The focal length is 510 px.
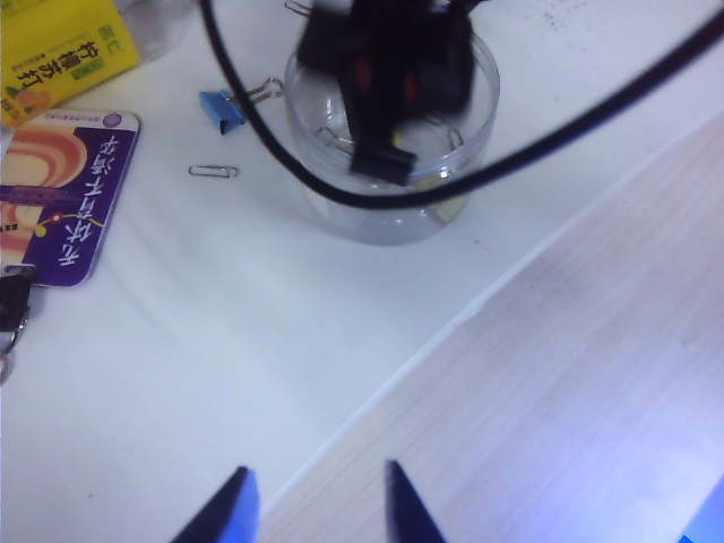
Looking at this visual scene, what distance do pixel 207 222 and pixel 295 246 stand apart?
50mm

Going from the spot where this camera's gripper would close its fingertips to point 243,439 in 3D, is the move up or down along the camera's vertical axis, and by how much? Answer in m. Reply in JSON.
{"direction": "down", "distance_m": 0.037}

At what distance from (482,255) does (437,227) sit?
0.093 feet

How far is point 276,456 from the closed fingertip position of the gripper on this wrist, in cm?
14.6

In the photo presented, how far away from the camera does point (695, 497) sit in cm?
27.8

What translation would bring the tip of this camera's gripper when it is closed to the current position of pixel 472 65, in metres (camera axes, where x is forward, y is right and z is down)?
(0.069, 0.041, -0.104)

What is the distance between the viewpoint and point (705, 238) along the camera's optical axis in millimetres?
343

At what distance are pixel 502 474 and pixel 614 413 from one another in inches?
2.96

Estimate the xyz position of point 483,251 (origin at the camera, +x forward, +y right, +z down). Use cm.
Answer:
(27.2, 5.9, -1.1)

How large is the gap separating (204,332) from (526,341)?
0.187 m

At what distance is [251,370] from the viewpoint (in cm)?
24.6

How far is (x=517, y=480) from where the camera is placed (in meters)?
0.281

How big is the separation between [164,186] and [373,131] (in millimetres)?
180

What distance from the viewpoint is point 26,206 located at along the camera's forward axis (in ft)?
0.902

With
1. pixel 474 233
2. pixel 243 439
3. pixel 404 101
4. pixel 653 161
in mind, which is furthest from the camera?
pixel 653 161

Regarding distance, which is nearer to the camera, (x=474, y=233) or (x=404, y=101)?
(x=404, y=101)

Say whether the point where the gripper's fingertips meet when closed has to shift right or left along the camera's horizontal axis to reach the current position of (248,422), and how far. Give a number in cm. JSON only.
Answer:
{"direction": "left", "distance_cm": 4.7}

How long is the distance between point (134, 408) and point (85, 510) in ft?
0.147

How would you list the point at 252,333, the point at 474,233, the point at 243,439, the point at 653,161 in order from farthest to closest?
the point at 653,161 > the point at 474,233 > the point at 252,333 > the point at 243,439

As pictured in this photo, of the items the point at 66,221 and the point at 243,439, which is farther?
the point at 66,221

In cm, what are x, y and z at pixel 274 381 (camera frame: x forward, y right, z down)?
(24.3, -4.6, 5.2)

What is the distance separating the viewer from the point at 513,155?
0.291m

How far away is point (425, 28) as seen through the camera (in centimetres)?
15.8

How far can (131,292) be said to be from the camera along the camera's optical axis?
0.857ft

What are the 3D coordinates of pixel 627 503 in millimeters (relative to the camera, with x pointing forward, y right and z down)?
(276, 137, 124)

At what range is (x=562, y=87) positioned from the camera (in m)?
0.317

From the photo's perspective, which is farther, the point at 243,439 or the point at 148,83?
the point at 148,83
